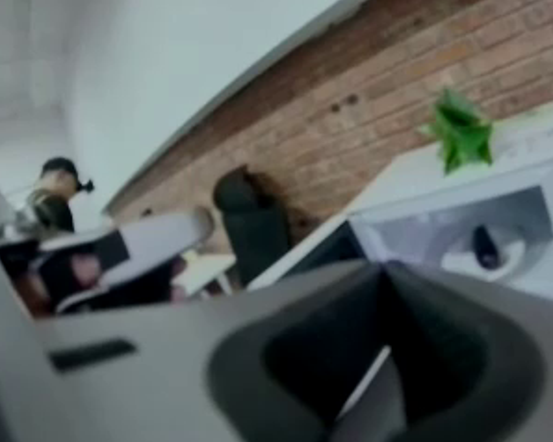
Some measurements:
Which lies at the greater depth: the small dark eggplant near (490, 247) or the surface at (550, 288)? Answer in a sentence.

The small dark eggplant near (490, 247) is the more distant one.

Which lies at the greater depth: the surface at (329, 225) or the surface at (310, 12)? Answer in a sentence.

The surface at (310, 12) is the more distant one.

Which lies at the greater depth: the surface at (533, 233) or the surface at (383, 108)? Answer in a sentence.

The surface at (383, 108) is the more distant one.

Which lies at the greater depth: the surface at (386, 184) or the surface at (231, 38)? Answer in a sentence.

The surface at (231, 38) is the more distant one.

